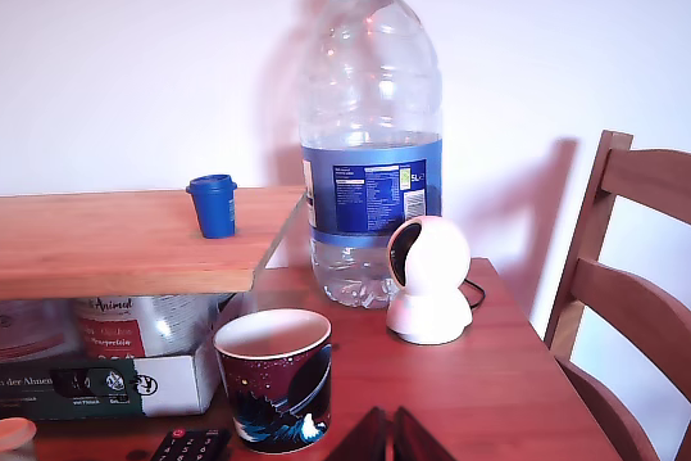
Q: What's the actual width across the dark mug? Reply in plain English.
A: The estimated width of the dark mug is 7.6 cm.
Q: Report the depth value at the dark mug. Reply in plain English.
A: The camera's distance to the dark mug comes out to 41.6 cm.
Q: how long is the dark mug actually, not in the image
Reply in plain English.
A: The longest measurement of the dark mug is around 10.8 cm.
